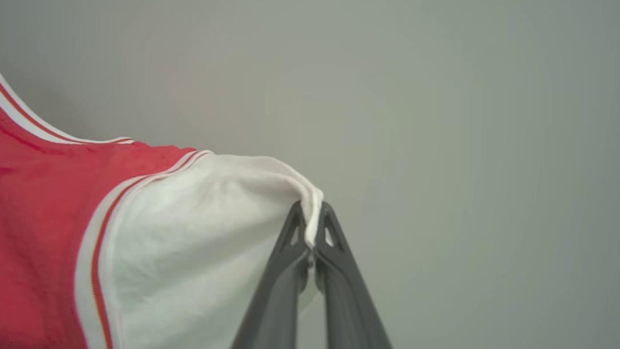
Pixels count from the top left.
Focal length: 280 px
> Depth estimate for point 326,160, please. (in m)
Roughly 0.278 m.
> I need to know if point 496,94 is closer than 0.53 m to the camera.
Yes.
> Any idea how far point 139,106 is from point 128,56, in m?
Approximately 0.046 m.
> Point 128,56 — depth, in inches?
10.3 in.
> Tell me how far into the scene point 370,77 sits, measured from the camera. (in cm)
Roughly 27.7 cm.
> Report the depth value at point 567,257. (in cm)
Close to 29.5 cm.
